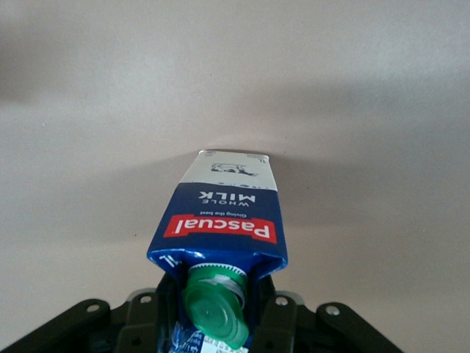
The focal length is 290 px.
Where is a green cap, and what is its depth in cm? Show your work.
Location: (213, 305)
Edges: (212, 265), (217, 339)
Span in the image = sqrt((217 - 212)^2 + (339 - 265)^2) = 74 px
Actual span ≈ 3.3 cm
Distance from the camera = focal length * actual span / span in the image = 290 * 3.3 / 74 = 12.9 cm
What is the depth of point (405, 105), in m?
0.302
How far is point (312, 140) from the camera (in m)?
0.314
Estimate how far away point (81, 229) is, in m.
0.347
